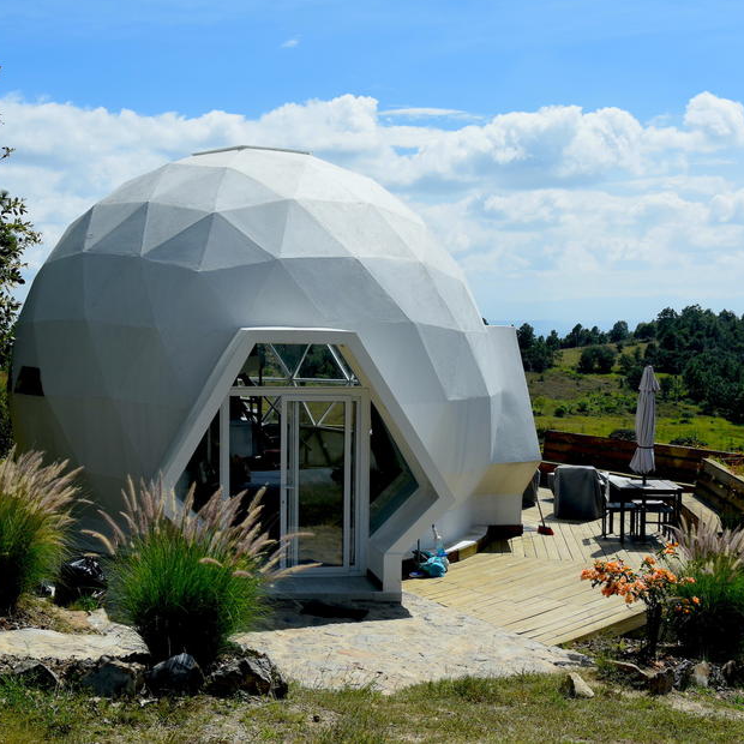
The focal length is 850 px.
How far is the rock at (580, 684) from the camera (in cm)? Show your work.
Opposite edges: (566, 673), (591, 698)
Physical size ≈ 32.7 cm
Apparent size = √((591 − 566)² + (698 − 673)²) = 35 px
Depth = focal length × physical size / apparent size = 850 × 32.7 / 35 = 794.1 cm
